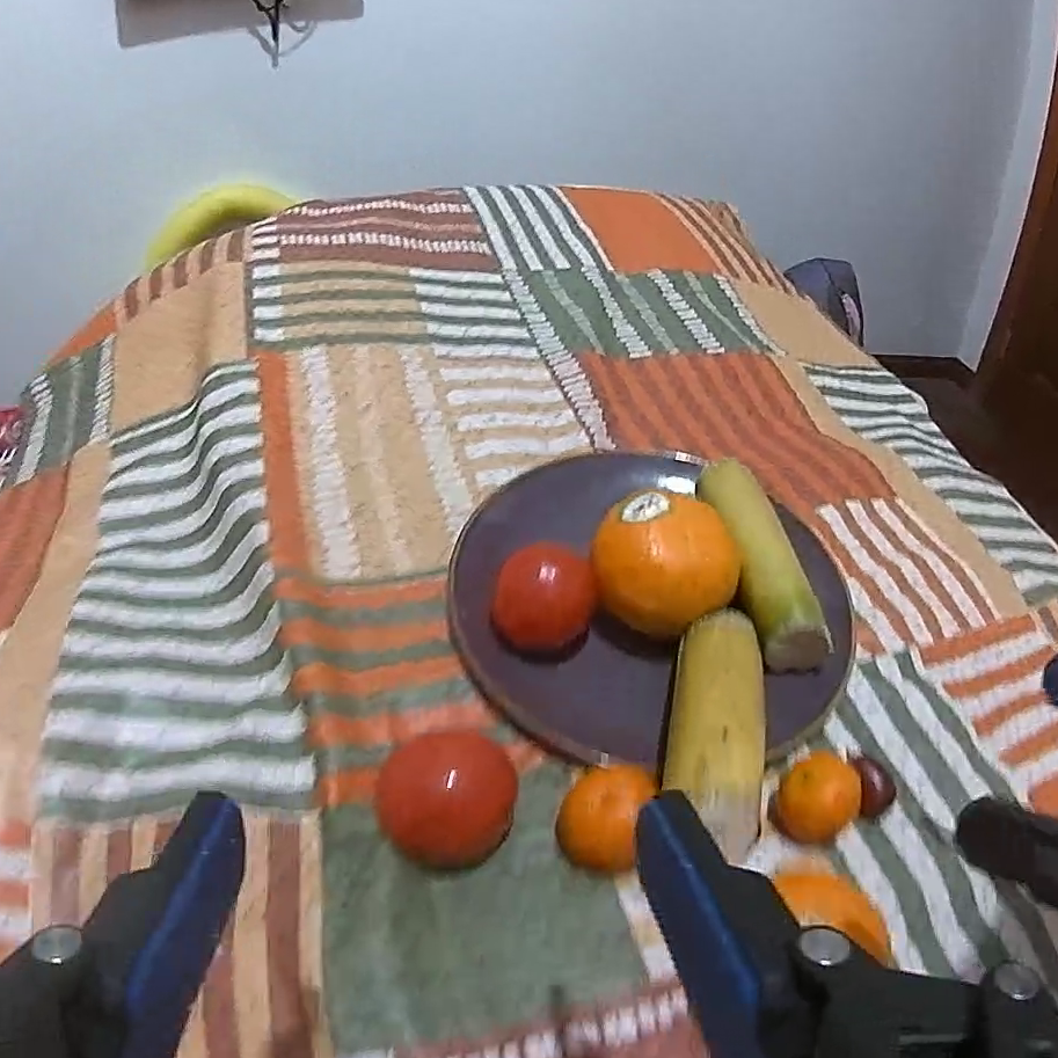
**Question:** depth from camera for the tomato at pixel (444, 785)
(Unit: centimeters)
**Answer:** 23.6 centimeters.

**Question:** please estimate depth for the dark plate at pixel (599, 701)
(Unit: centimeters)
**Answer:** 29.7 centimeters.

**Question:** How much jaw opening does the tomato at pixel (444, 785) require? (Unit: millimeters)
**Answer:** 49 millimeters.

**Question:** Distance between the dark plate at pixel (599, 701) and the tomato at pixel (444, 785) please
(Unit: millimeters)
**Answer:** 92 millimeters.

